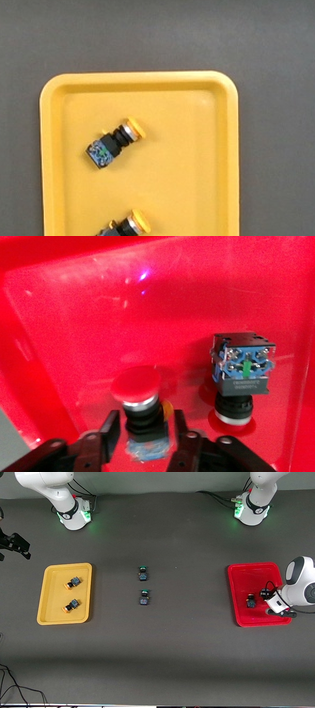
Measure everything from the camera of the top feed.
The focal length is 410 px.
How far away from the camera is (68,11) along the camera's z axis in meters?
0.581

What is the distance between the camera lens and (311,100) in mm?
610

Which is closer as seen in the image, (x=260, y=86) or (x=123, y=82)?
(x=123, y=82)

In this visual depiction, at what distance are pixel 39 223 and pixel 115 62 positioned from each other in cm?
25.4

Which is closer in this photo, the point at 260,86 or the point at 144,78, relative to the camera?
the point at 144,78

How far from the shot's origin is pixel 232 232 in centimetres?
56.9

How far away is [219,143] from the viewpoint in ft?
1.944

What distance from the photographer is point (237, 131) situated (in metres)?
0.576

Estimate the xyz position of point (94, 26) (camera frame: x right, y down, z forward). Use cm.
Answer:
(-8.9, -12.8, 58.4)

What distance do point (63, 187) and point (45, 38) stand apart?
21.1 cm

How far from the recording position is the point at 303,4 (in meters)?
0.613

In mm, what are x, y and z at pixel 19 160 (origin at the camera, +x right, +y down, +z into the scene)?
(-196, 60, 568)

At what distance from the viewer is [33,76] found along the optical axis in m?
0.573

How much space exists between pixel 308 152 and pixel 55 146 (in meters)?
0.355

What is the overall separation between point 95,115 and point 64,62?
0.285 ft

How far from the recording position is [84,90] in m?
0.569

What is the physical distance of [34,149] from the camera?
0.571m

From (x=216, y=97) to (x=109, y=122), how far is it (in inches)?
6.02

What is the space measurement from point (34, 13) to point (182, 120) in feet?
0.838

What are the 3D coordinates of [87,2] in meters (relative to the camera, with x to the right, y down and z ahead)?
(-0.100, -0.161, 0.583)

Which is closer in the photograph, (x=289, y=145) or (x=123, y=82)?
(x=123, y=82)
